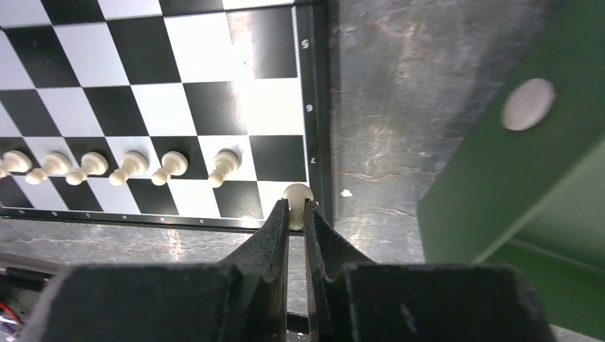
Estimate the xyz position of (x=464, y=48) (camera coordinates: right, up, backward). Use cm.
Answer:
(8.0, 6.0, -14.8)

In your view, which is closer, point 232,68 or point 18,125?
point 232,68

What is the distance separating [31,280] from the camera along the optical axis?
335mm

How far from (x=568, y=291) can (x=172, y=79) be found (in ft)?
0.858

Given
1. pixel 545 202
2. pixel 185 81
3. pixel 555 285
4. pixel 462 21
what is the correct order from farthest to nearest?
pixel 555 285, pixel 185 81, pixel 462 21, pixel 545 202

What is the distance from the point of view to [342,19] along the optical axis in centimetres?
15.0

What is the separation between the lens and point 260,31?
0.144 meters

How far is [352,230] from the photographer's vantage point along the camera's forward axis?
0.223 meters

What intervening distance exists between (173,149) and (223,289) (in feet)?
0.565

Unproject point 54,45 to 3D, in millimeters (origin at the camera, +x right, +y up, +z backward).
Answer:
(-132, 68, -163)

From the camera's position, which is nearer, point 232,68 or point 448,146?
point 232,68

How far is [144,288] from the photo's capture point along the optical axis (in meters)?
0.032

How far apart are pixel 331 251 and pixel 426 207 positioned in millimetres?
124

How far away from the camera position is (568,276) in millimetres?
196

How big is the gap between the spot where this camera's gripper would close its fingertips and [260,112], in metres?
0.056

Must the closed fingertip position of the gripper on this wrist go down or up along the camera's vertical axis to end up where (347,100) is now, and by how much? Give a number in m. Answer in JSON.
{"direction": "up", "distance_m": 0.057}

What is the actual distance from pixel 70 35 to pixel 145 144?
67mm

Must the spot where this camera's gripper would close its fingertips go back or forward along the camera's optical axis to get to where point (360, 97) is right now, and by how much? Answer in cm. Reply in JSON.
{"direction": "forward", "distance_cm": 2.0}

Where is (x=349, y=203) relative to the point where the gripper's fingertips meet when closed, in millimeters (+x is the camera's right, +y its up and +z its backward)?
(35, -4, -61)

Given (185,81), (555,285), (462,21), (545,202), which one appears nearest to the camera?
(545,202)

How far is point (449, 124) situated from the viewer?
0.558 ft

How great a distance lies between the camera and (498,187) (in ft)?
0.429

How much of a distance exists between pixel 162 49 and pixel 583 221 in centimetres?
26.4

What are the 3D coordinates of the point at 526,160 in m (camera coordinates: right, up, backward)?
(0.089, 0.004, -0.120)

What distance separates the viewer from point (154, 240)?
266 mm

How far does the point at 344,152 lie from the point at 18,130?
213 mm

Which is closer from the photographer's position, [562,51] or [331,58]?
[562,51]
